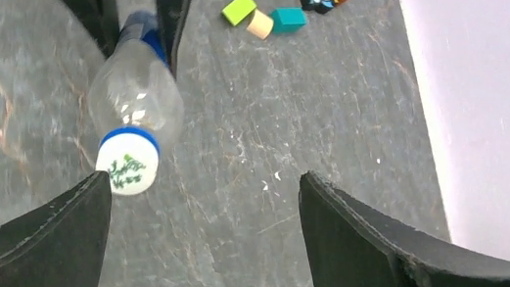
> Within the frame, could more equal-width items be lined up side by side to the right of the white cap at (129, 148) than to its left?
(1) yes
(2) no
1
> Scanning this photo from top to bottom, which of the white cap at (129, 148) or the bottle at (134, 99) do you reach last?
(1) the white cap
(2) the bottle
1
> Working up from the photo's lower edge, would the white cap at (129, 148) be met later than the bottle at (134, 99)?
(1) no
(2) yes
1
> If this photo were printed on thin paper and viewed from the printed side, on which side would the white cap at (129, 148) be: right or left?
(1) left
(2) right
1
